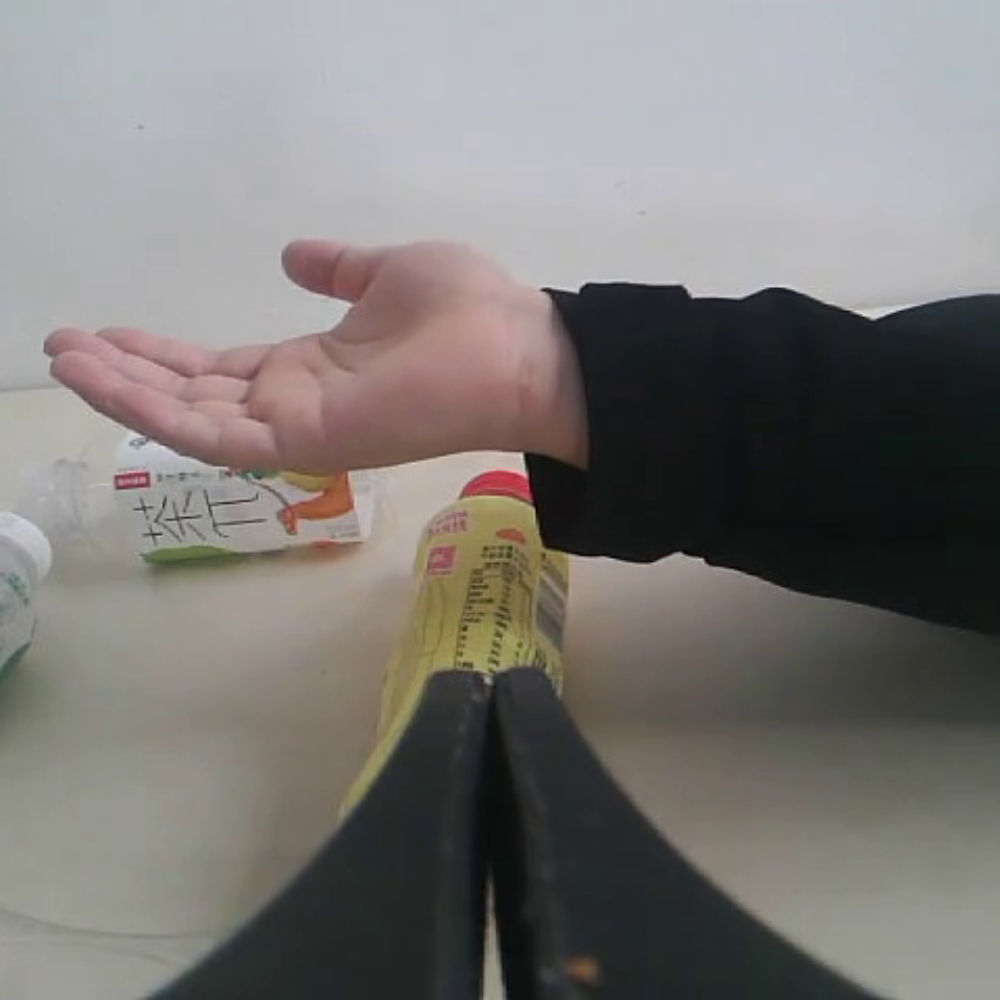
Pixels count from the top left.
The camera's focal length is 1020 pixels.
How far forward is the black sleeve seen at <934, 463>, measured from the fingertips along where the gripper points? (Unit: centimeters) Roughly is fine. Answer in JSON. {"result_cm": 16}
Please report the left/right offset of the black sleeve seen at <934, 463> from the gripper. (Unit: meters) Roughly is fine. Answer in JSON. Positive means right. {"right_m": 0.13}
